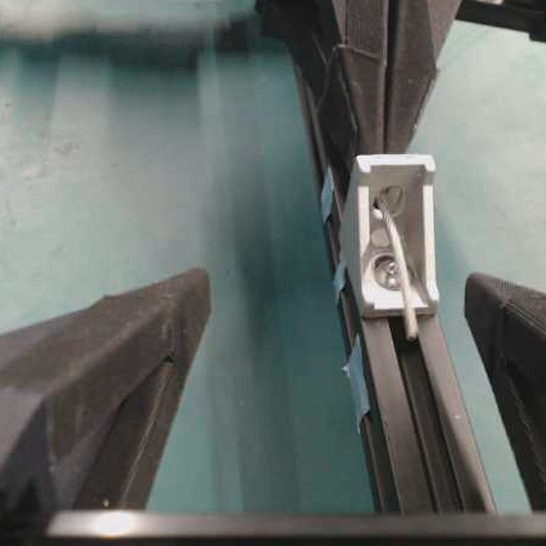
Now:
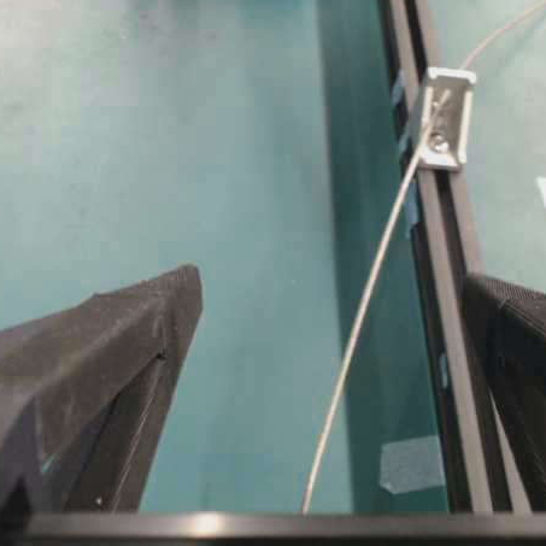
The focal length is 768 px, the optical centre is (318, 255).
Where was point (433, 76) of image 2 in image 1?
[366, 168]
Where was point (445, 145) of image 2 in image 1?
[403, 275]
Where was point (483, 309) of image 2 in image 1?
on the gripper
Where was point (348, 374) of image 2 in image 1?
out of view
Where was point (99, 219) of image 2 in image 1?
out of view
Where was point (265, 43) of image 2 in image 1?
[143, 152]
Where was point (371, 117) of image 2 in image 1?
[298, 240]
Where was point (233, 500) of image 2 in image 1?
out of view
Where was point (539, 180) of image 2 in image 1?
out of view
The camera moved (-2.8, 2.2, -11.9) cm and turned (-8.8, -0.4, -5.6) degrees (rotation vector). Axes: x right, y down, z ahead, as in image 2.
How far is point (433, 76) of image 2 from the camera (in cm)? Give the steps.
In image 1: (366, 168)
Lens distortion: small
With the camera's turn undone = (366, 168) rotated by (8.8, 0.4, 5.6) degrees = (387, 51)
Parallax in x = 387 - 433 = -46 px
Pixels from centre = 387 - 318 = 69 px
Depth = (focal length * move right - pixels from centre * move ahead) / parallax = (768 * (-2.8) - 69 * (-11.9)) / (-46) = (-2150.4 - (-821.1)) / (-46) = -1329.3 / (-46) = 28.9 cm
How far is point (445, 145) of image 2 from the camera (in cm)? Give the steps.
In image 1: (403, 275)
Lens distortion: small
With the camera's turn undone = (403, 275) rotated by (8.8, 0.4, 5.6) degrees = (412, 165)
Parallax in x = 412 - 445 = -33 px
Pixels from centre = 412 - 318 = 94 px
Depth = (focal length * move right - pixels from centre * move ahead) / parallax = (768 * (-2.8) - 94 * (-11.9)) / (-33) = (-2150.4 - (-1118.6)) / (-33) = -1031.8 / (-33) = 31.3 cm
